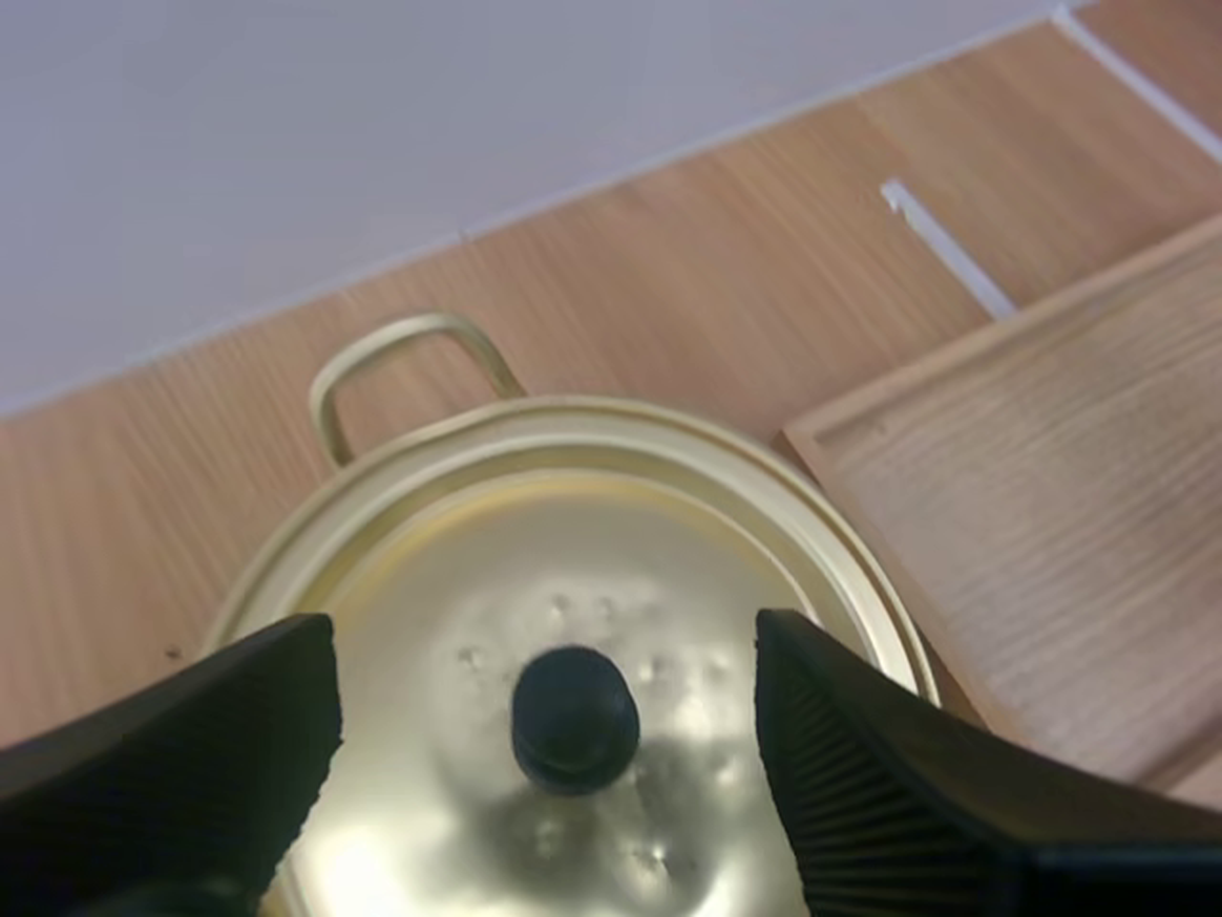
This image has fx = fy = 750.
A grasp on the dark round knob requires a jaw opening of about 2.6cm.
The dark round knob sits 14.4cm from the camera.
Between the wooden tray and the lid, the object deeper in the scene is the wooden tray.
